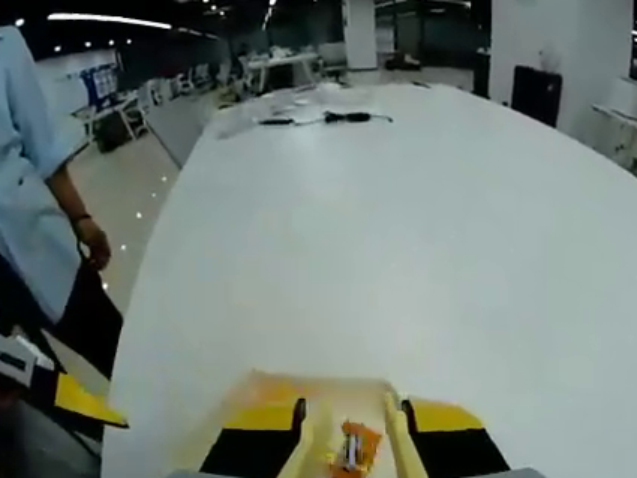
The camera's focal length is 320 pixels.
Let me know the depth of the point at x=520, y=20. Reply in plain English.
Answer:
181.6 centimeters or so.
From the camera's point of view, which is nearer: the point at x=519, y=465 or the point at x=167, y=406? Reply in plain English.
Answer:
The point at x=519, y=465 is in front.
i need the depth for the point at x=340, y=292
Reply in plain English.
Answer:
35.5 centimeters or so.
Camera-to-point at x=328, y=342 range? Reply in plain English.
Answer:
The point at x=328, y=342 sits about 30.3 centimeters away.
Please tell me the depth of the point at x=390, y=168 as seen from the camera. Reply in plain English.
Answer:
That's 60.9 centimeters.
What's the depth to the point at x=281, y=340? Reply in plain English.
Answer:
I'd estimate 31.1 centimeters.
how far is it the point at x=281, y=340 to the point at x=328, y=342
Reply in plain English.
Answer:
Approximately 5.0 centimeters.
